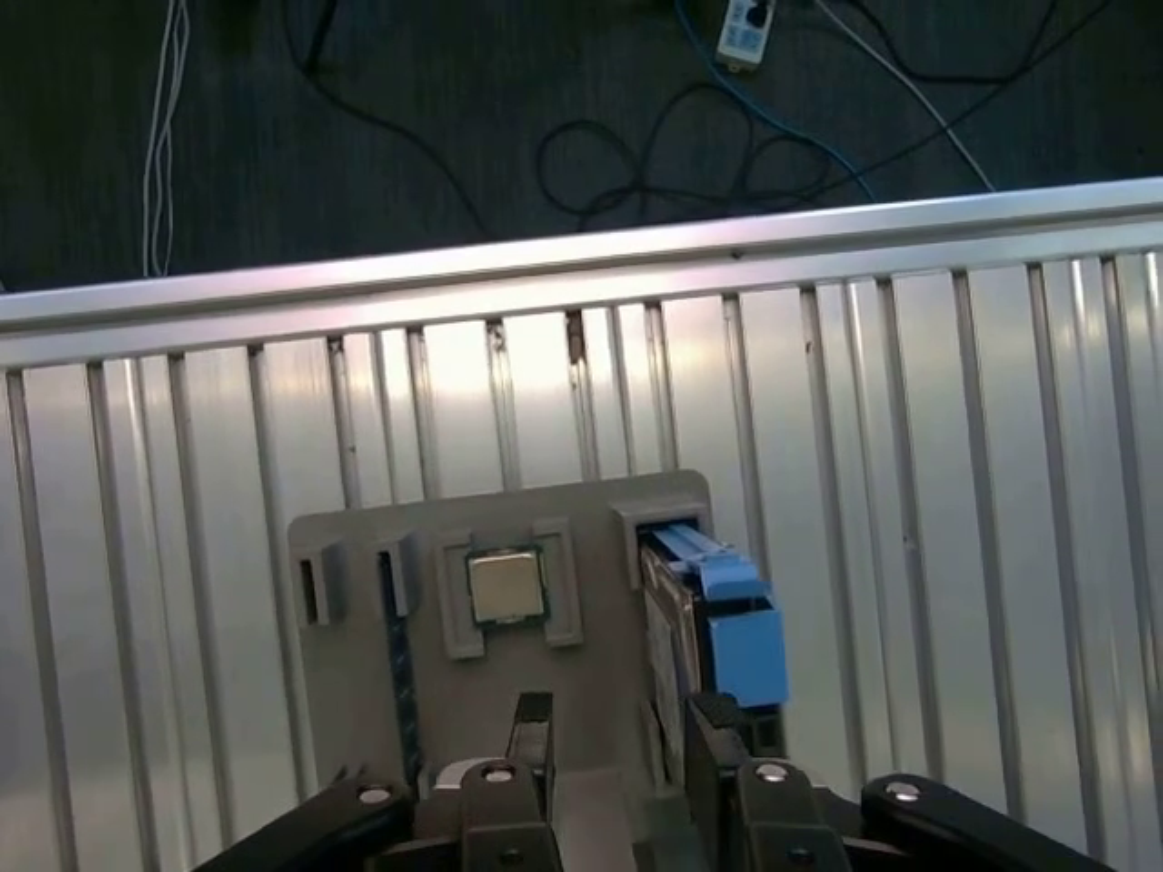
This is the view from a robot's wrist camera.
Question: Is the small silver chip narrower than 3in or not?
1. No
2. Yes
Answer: 2

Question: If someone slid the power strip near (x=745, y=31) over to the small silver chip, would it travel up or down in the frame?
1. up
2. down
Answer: 2

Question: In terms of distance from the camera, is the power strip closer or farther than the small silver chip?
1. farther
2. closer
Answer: 1

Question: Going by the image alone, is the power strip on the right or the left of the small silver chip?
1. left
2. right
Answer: 2

